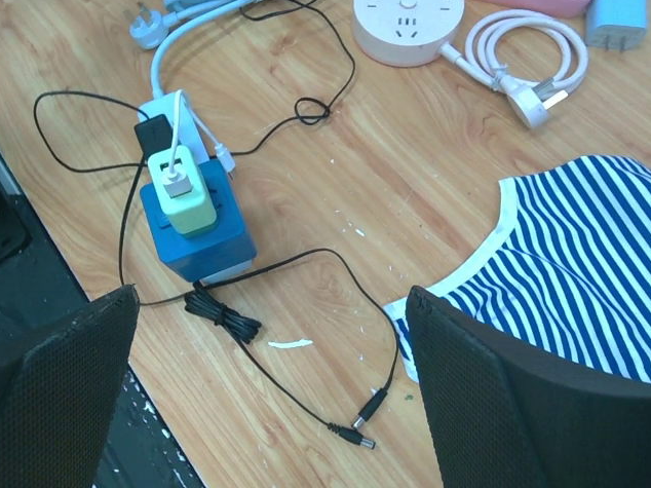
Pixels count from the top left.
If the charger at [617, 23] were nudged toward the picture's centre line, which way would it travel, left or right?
Left
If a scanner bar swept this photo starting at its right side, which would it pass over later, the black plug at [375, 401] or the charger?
The black plug
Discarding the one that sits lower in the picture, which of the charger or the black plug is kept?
The charger
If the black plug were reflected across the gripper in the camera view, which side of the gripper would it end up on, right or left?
Left
